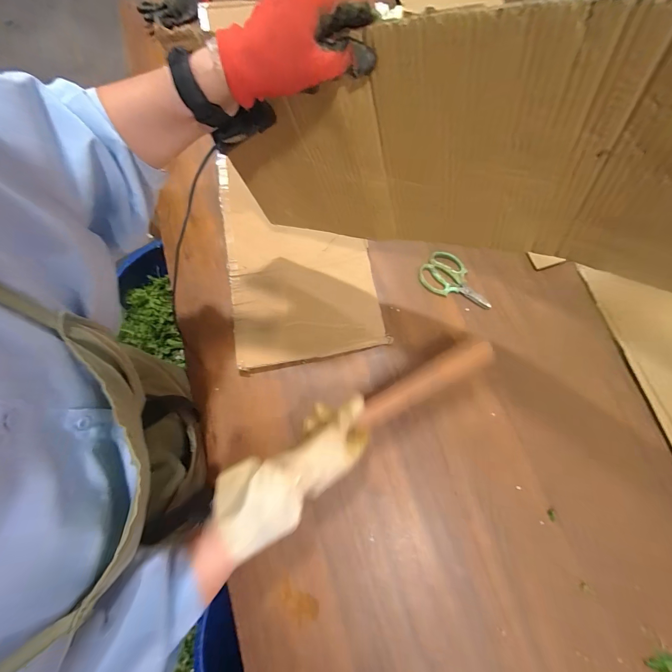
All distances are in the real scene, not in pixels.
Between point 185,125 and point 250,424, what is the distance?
47.2cm

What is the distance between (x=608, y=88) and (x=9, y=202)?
473mm

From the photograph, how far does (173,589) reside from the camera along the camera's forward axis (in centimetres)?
32.6

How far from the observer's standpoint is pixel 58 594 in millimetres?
215

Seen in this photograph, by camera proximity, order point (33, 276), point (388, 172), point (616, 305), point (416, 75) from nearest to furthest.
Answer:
point (33, 276) → point (416, 75) → point (388, 172) → point (616, 305)

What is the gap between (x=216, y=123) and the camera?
329mm

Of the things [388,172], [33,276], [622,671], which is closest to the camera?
[33,276]

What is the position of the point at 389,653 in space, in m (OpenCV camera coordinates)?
(0.084, 0.497, 0.501)

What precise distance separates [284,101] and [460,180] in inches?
8.90

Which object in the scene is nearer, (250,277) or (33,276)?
(33,276)

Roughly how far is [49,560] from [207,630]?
75.6 centimetres

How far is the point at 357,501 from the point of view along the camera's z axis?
57.4cm

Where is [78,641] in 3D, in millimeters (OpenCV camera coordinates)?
(-187, 221, 232)

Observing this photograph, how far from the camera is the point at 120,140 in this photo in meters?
0.32

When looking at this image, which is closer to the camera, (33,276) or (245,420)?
(33,276)

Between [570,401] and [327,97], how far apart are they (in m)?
0.68

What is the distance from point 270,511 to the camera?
0.39 meters

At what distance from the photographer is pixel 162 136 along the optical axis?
328 millimetres

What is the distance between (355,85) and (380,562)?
0.67m

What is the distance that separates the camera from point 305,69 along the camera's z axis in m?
0.27

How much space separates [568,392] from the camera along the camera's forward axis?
2.096ft

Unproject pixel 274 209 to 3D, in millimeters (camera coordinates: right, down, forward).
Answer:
(-109, -223, 562)

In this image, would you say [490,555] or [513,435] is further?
[513,435]
